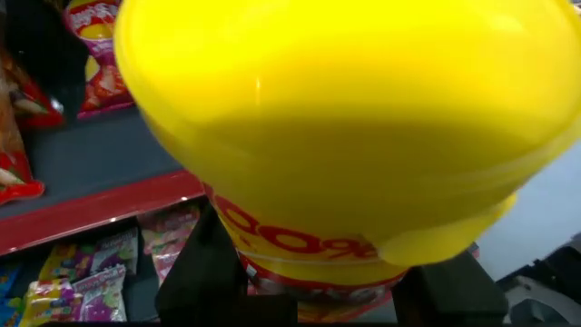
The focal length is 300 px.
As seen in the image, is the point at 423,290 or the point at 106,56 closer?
the point at 423,290

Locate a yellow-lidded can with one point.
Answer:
(345, 136)

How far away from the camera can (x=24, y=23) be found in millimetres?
419

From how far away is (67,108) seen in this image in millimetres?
445

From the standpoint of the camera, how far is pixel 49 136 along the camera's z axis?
408 mm

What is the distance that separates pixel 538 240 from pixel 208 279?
0.540 meters

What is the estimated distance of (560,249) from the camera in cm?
41.2

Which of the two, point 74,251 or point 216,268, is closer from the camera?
point 216,268

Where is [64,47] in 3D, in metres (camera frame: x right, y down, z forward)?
(-0.335, -0.174, 0.439)

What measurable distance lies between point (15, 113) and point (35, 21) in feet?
0.444

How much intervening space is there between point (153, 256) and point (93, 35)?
1.561 feet

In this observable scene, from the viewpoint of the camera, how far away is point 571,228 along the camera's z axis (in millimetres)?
429

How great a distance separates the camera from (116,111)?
0.444m

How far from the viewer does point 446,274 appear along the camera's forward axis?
0.236 feet

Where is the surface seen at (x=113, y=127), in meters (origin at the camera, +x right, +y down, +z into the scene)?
(-0.248, -0.052, 0.415)

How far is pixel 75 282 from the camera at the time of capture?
63.3 centimetres

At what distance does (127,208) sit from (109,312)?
41.7 cm

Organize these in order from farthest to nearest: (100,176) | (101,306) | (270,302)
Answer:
(101,306) → (100,176) → (270,302)
